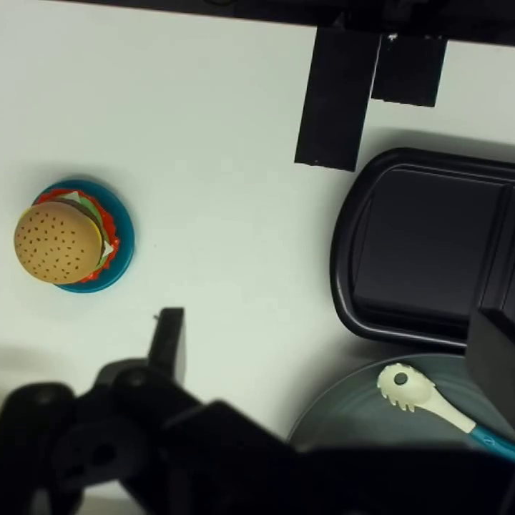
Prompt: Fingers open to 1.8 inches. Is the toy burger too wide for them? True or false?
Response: True

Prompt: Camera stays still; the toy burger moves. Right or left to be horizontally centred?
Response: Right

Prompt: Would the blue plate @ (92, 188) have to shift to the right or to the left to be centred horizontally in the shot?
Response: Right

